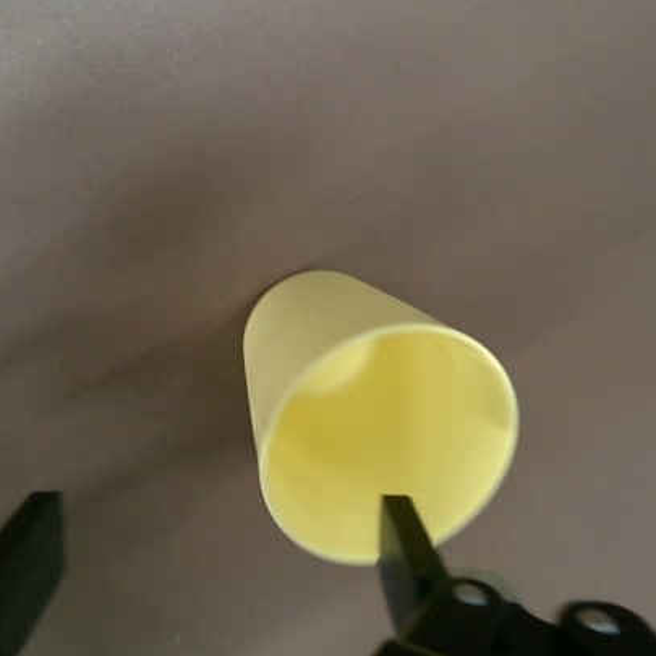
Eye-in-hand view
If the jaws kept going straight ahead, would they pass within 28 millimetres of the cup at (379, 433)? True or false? false
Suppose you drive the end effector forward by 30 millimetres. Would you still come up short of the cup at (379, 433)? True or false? true
